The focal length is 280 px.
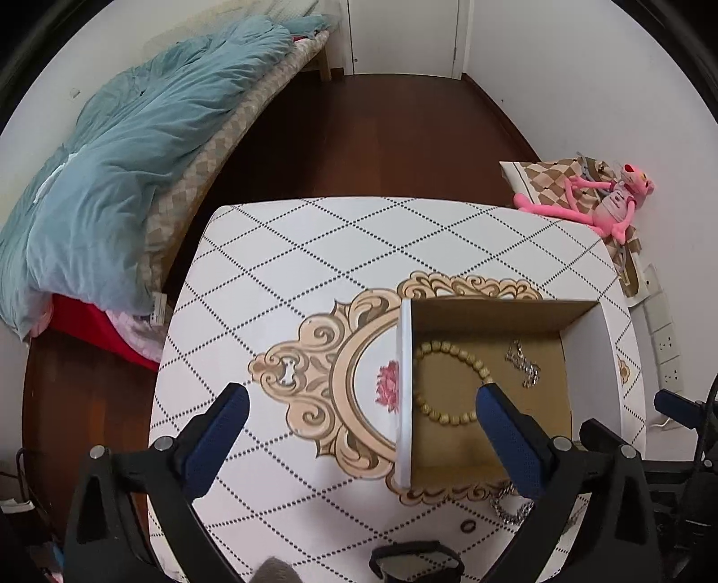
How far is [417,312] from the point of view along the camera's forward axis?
193 mm

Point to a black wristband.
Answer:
(414, 558)

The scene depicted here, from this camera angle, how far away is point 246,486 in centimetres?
18.4

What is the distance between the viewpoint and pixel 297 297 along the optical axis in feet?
0.859

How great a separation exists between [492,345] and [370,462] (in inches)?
5.78

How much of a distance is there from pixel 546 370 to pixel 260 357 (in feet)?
0.884

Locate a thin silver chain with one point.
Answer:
(523,364)

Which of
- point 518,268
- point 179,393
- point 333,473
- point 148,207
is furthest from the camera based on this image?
point 148,207

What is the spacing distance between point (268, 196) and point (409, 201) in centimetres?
83.0

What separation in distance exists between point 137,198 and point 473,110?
69.79 inches

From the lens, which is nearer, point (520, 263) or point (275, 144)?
point (520, 263)

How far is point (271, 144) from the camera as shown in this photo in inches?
45.18

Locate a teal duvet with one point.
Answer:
(112, 179)

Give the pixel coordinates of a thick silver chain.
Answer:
[509, 506]

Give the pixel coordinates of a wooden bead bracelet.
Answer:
(444, 381)

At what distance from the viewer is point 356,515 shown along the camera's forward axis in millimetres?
174

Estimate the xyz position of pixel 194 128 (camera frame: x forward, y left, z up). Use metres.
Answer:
(0.363, 0.308, 0.326)

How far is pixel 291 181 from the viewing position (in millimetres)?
998

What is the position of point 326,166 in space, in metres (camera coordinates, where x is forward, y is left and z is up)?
(1.031, 0.141, 0.572)

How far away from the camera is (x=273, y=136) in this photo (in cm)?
118.8

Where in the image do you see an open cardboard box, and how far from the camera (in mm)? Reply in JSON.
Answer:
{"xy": [402, 385], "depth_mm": 157}

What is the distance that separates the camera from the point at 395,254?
277 mm

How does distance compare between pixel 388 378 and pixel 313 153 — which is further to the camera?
pixel 313 153
